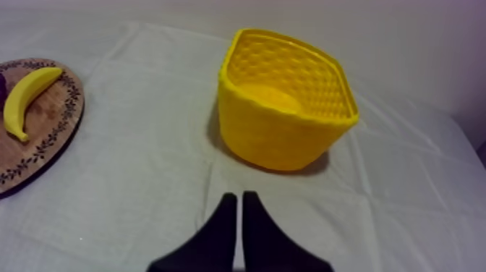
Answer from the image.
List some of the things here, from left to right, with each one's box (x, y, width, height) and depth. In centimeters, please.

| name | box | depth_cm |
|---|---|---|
| round wooden plate | [0, 59, 84, 139] | 31.5 |
| yellow banana | [4, 67, 58, 75] | 31.6 |
| yellow basket | [218, 29, 141, 142] | 48.9 |

